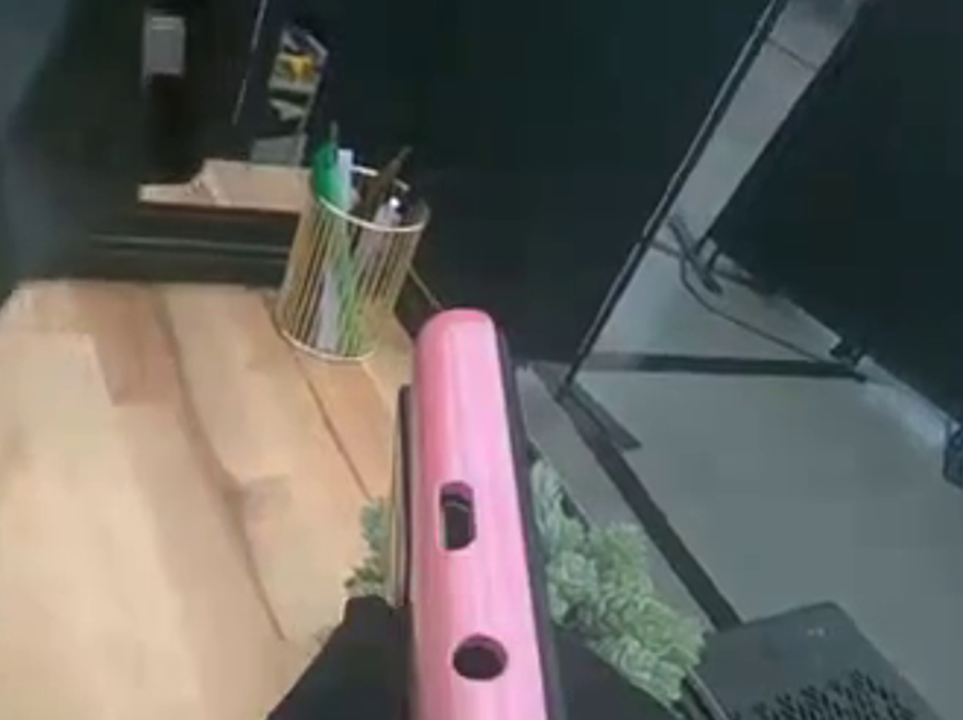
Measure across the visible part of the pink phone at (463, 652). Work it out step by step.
True size ≈ 1.0 cm
Edges: (414, 656), (548, 646)
Size in pixels = √((548 − 414)² + (656 − 646)²) = 134 px
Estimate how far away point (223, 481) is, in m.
0.520
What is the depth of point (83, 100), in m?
0.151
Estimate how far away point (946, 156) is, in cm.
223.2
